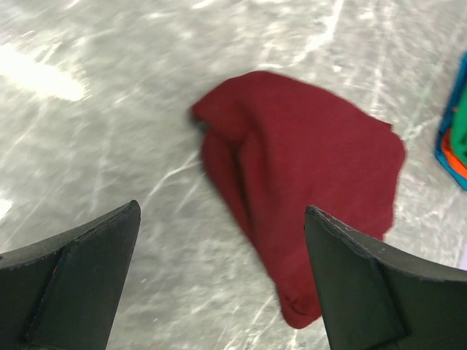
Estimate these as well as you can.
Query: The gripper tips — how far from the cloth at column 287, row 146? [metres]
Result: 0.127
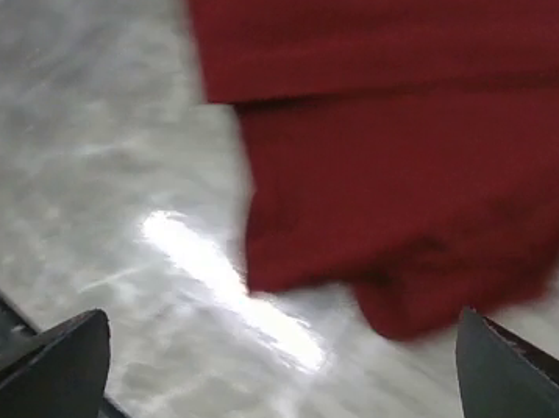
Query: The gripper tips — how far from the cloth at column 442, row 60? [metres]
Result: 0.144
